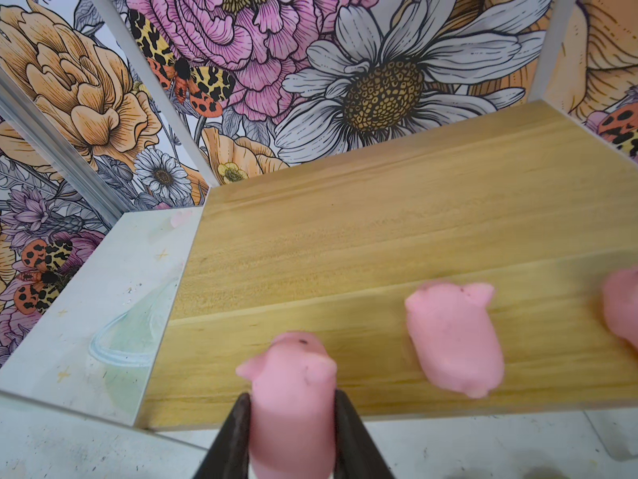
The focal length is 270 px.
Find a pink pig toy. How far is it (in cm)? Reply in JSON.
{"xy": [292, 373], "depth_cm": 8.6}
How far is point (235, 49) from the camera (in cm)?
36.1
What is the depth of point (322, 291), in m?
0.160
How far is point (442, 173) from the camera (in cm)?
19.0
